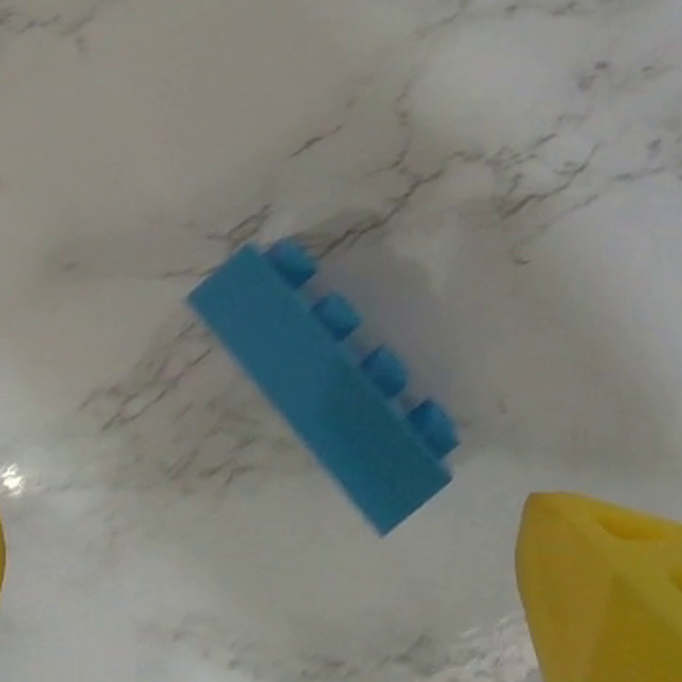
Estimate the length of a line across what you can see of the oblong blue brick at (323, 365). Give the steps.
Actual size ≈ 6.3 cm
Edges: (232, 255), (431, 496)
Apparent size = sqrt((431 - 232)^2 + (496 - 255)^2) = 313 px
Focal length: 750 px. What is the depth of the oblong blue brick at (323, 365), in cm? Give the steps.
Depth = focal length * actual size / apparent size = 750 * 6.3 / 313 = 15.1 cm
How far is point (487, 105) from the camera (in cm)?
18.0
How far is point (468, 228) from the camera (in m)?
0.179
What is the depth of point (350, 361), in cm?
15.2
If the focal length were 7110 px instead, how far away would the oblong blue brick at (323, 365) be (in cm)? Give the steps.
Depth = focal length * actual size / apparent size = 7110 * 6.3 / 313 = 143.1 cm
